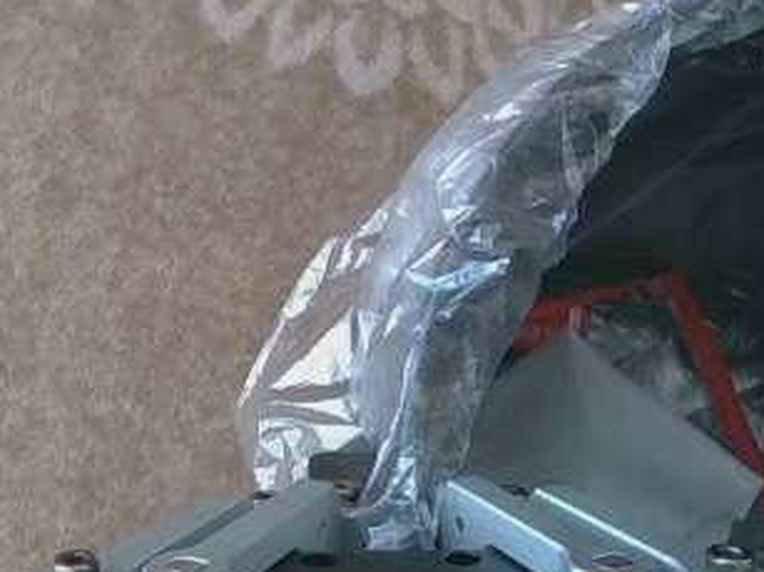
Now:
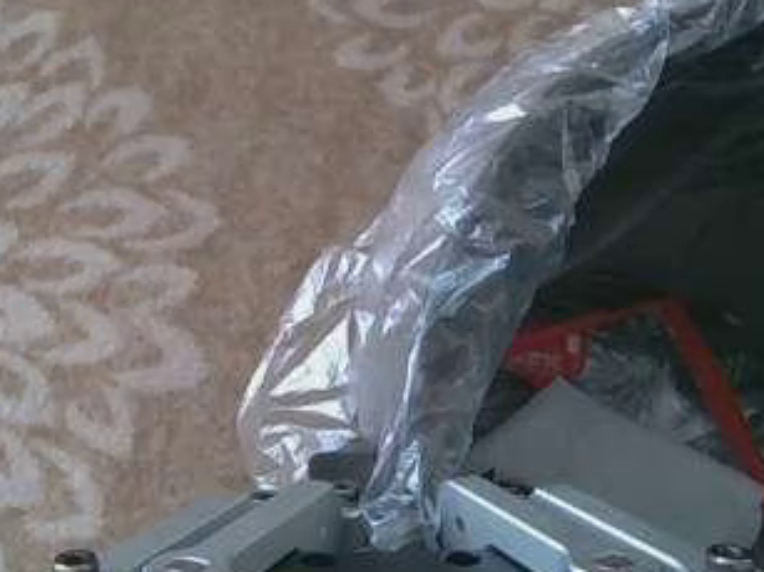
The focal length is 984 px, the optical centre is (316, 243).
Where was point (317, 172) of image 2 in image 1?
[73, 70]
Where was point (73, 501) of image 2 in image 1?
out of view
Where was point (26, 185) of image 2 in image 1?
out of view
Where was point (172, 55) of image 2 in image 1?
out of view
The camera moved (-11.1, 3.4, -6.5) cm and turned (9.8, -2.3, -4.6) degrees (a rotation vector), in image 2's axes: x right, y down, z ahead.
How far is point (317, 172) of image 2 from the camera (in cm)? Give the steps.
In image 1: (73, 70)
Lens distortion: small
With the camera's turn undone = (73, 70) rotated by (-9.8, 2.3, 4.6) degrees = (126, 224)
Shift in x = 126 - 317 = -191 px
Pixels from centre = 126 - 316 = -190 px
Depth = (focal length * move right - pixels from centre * move ahead) / shift = (984 * (-11.1) - (-190) * (-6.5)) / (-191) = (-10922.4 - 1235) / (-191) = -12157.4 / (-191) = 63.7 cm
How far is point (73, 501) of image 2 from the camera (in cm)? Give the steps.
In image 1: out of view, so can't triangulate
Depth ~ 51.0 cm
